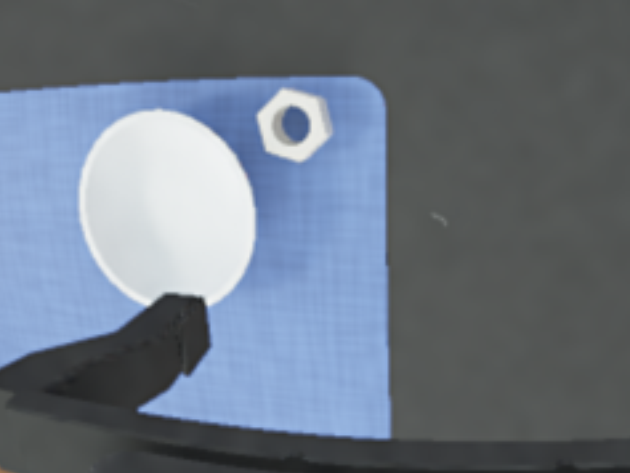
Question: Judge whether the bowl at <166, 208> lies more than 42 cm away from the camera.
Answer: no

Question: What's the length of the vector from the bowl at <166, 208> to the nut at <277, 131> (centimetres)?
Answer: 6.7

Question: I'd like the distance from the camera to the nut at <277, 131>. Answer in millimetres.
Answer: 243

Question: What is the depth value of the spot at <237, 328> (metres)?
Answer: 0.281

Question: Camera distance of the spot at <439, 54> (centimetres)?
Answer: 22.5

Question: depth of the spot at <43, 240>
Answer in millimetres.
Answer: 299

